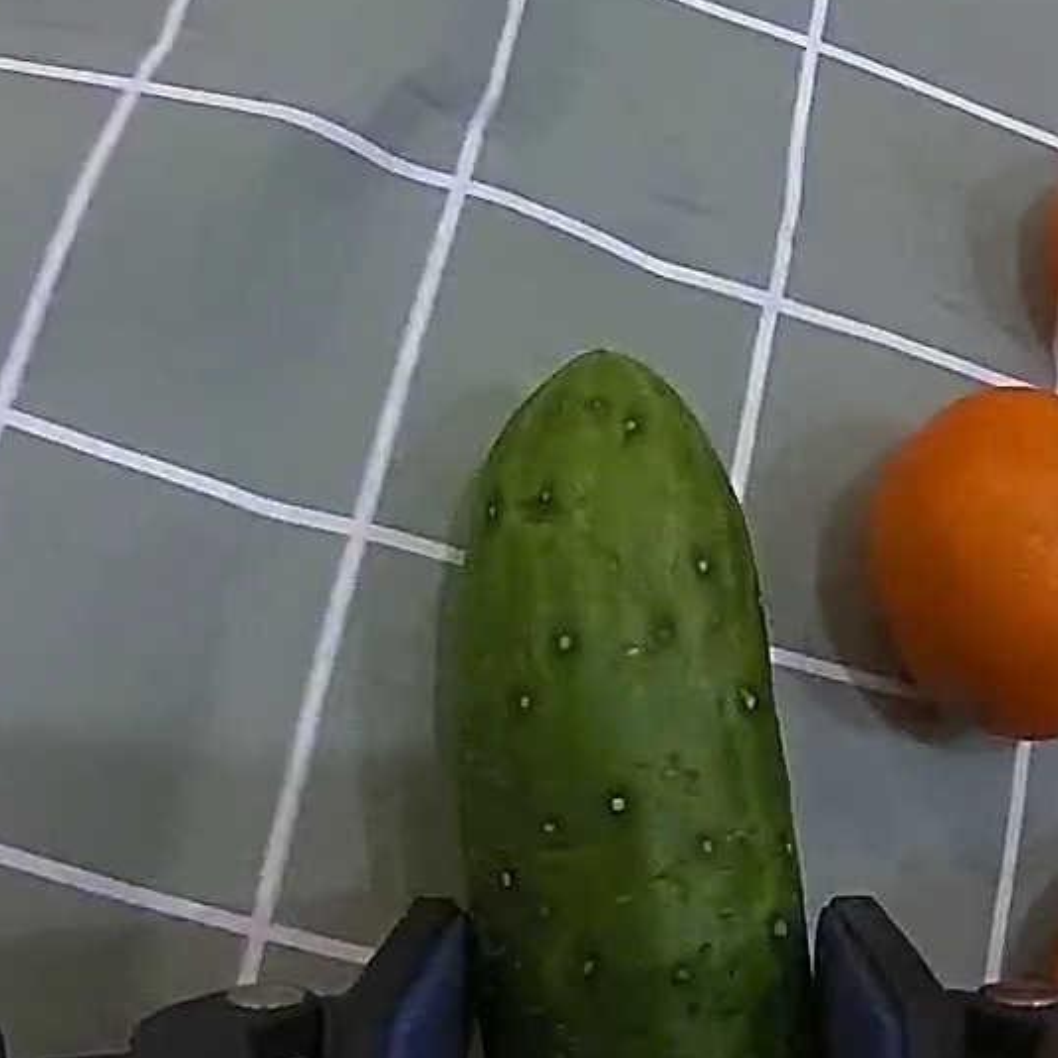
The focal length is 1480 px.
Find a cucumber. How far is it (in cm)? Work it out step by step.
Location: (631, 787)
Opposite edges: (462, 885), (795, 836)
Size in the image = √((795 − 462)² + (885 − 836)²) = 337 px
True size ≈ 3.3 cm
Depth = focal length × true size ÷ size in the image = 1480 × 3.3 ÷ 337 = 14.5 cm
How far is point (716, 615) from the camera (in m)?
0.15
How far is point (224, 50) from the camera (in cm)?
19.1
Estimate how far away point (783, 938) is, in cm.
14.2
